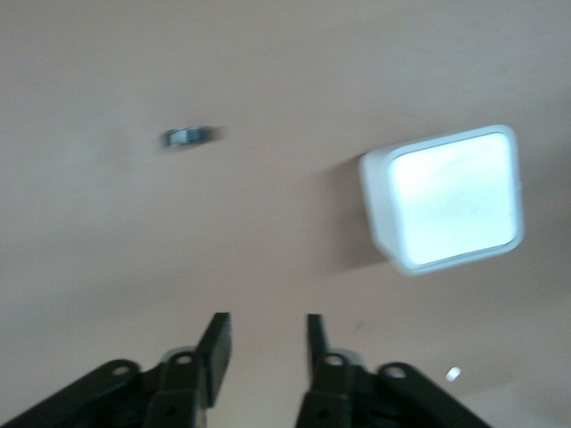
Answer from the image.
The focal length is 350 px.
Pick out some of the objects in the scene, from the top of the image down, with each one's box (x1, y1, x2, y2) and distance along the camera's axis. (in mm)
white square box: [360, 125, 524, 275]; 385 mm
small metallic object: [167, 127, 212, 147]; 466 mm
small shiny white piece: [446, 366, 461, 383]; 573 mm

